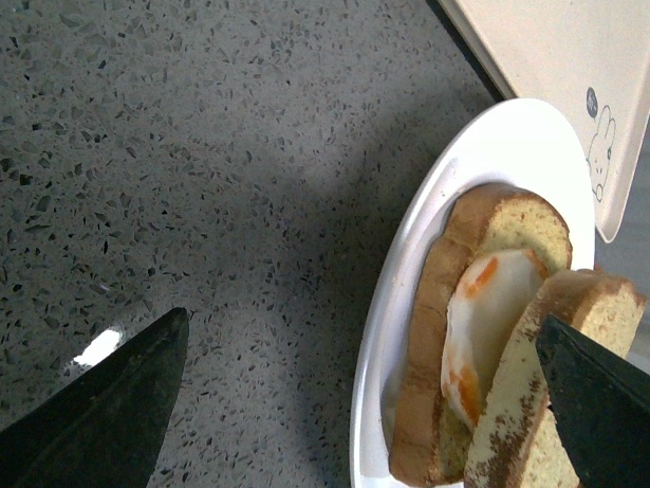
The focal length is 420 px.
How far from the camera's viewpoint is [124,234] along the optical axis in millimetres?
102

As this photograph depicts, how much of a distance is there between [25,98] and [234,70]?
52mm

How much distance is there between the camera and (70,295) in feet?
0.313

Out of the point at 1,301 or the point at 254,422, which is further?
the point at 254,422

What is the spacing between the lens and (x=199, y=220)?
0.115m

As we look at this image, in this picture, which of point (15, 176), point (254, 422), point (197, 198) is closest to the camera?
point (15, 176)

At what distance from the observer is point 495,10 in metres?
0.205

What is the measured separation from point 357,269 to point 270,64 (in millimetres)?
79

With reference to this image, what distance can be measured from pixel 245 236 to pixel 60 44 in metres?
0.064

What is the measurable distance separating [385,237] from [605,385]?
0.330ft

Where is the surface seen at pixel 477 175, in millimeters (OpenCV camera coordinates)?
(64, -29, 179)

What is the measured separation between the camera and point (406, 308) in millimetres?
176

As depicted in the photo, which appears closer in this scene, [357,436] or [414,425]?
[357,436]

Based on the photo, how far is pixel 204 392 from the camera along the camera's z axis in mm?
123

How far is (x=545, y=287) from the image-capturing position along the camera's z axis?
15.1cm

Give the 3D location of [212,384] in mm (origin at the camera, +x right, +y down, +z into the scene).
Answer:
(-33, 42, 125)

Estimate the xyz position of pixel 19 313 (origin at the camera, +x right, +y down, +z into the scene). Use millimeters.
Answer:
(-66, 15, 89)

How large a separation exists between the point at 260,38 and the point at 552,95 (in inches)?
8.73

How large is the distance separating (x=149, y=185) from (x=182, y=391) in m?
0.058

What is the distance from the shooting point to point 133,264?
0.104 metres

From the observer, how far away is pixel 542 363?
100mm

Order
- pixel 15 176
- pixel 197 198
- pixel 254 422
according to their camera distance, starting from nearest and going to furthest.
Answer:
pixel 15 176
pixel 197 198
pixel 254 422
